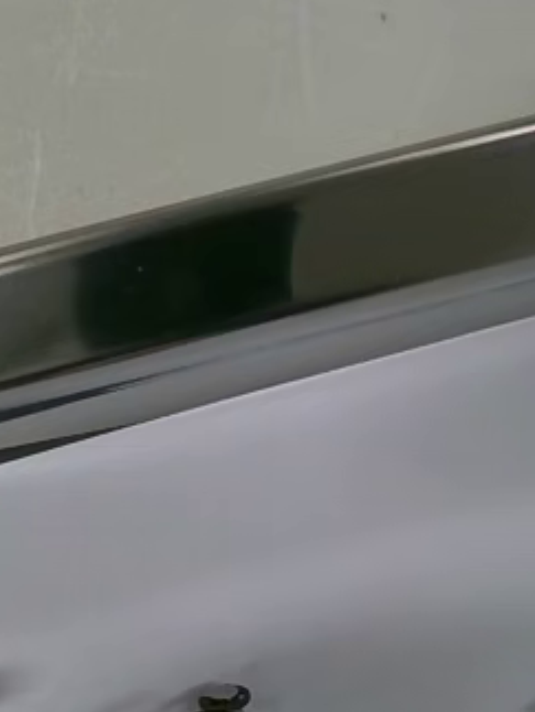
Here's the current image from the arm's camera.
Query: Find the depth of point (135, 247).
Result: 8.0 centimeters.
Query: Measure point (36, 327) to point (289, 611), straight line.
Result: 5.9 centimeters.
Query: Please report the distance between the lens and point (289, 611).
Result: 11.7 centimeters.
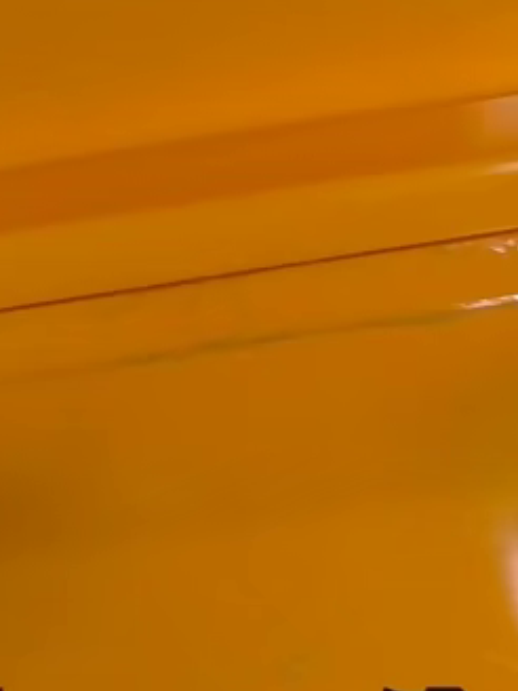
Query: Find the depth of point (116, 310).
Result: 16.7 centimeters.
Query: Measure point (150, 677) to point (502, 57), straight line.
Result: 22.0 centimeters.
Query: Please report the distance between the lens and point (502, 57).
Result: 22.1 centimeters.
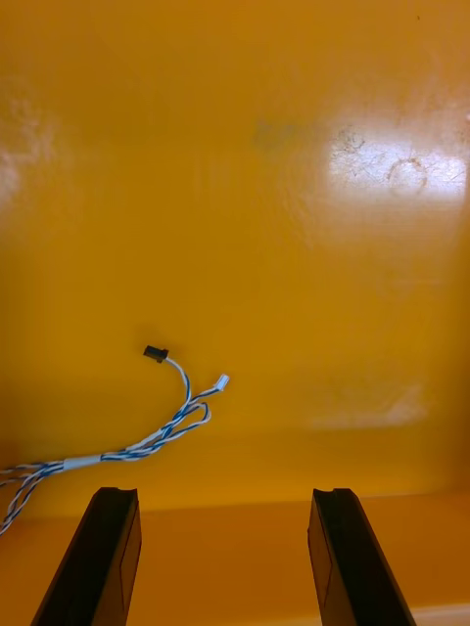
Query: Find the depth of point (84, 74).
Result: 16.4 centimeters.
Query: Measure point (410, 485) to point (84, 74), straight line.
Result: 28.3 centimeters.
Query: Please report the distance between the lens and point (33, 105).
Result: 16.5 centimeters.
